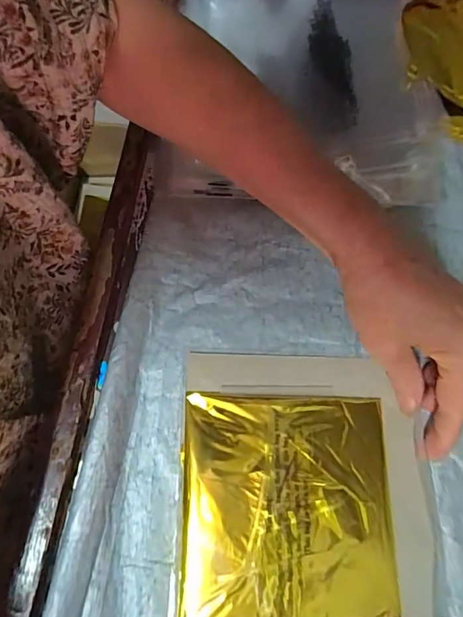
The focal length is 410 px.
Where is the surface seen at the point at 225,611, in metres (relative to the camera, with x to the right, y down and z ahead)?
(-0.005, 0.177, 0.286)

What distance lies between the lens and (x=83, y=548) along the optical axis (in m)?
0.291

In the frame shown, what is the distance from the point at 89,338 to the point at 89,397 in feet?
0.136

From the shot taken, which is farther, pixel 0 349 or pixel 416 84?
pixel 416 84

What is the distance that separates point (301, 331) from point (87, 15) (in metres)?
0.253

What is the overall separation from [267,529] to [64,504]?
135 millimetres

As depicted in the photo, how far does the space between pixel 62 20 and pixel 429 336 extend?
271mm

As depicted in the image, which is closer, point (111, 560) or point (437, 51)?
point (111, 560)

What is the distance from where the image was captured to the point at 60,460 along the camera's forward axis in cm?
29.5

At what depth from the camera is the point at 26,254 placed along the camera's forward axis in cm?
27.9

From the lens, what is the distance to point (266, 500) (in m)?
0.299

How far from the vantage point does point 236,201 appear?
0.337 metres

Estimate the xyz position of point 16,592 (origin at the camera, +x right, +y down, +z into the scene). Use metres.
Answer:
(-0.132, 0.169, 0.281)

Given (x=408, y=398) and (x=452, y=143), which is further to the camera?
(x=452, y=143)

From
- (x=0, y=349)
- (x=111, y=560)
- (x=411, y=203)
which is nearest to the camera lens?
(x=0, y=349)

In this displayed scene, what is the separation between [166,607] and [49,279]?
0.227m

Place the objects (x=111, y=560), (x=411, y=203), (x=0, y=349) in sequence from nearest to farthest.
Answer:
(x=0, y=349) < (x=111, y=560) < (x=411, y=203)

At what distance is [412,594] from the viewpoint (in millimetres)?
368

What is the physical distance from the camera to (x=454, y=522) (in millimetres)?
305

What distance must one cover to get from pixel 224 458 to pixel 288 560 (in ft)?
0.225

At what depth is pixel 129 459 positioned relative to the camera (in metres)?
0.306

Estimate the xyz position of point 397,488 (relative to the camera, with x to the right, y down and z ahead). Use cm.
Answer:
(13.9, 14.6, 38.8)

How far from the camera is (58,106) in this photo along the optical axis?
0.749 feet
